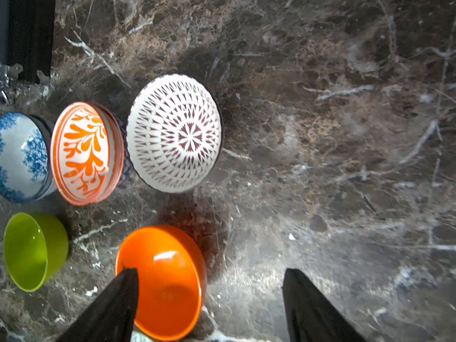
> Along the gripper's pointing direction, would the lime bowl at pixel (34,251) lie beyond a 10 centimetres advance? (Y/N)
Y.
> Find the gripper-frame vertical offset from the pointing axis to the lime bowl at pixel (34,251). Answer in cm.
Down: 22.4 centimetres.
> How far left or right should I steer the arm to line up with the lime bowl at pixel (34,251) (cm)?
Left: 30.4 centimetres.
